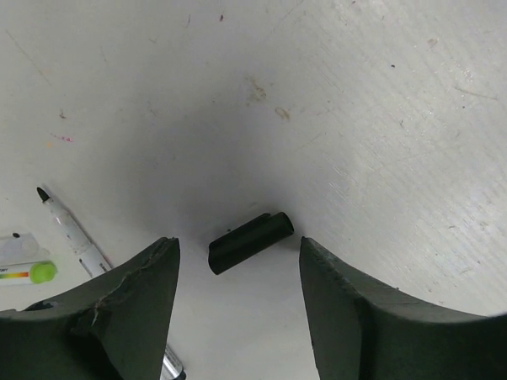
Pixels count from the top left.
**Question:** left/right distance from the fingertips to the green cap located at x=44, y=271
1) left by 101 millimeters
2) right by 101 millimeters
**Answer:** 1

